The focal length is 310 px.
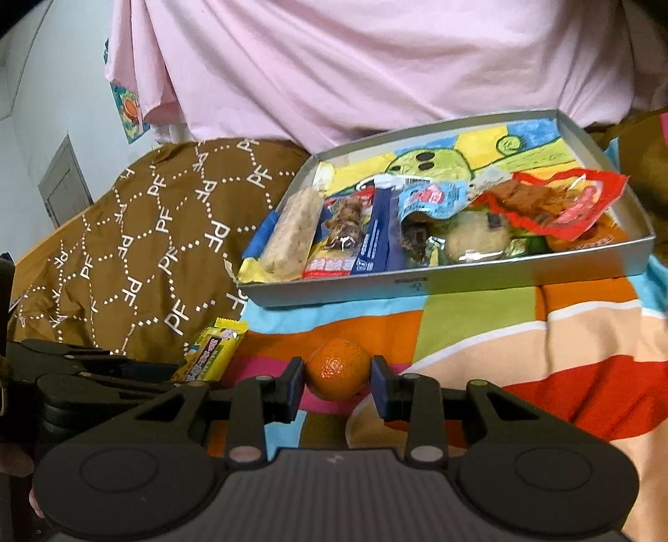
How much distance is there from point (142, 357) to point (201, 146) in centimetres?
31.7

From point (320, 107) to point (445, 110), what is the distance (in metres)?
0.177

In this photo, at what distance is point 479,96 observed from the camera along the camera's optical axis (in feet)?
0.991

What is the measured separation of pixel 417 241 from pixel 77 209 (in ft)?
4.968

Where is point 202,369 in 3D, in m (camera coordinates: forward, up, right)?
(0.214, -0.061, -0.101)

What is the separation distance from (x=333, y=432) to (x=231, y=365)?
128 millimetres

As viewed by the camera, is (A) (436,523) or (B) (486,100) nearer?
(A) (436,523)

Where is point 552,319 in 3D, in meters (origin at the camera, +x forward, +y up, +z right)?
(0.160, -0.019, 0.137)

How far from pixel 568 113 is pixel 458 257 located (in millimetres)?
288

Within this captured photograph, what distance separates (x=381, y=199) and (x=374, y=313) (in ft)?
0.422

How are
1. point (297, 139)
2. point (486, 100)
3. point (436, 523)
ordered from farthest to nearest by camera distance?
1. point (297, 139)
2. point (486, 100)
3. point (436, 523)

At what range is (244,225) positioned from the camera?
0.342 metres

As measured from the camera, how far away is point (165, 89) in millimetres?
476

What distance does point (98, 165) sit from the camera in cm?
80.5

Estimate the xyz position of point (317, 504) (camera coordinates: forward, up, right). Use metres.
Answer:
(0.043, -0.036, -0.003)

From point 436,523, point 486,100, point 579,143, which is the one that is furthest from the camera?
point 486,100

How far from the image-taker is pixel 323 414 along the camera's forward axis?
20.2cm

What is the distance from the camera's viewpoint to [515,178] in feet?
0.787

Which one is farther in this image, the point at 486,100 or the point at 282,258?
the point at 486,100

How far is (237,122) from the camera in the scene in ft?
1.484

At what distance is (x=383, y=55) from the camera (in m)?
0.325

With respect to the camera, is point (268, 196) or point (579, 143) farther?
point (268, 196)

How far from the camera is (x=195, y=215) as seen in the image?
1.100 feet
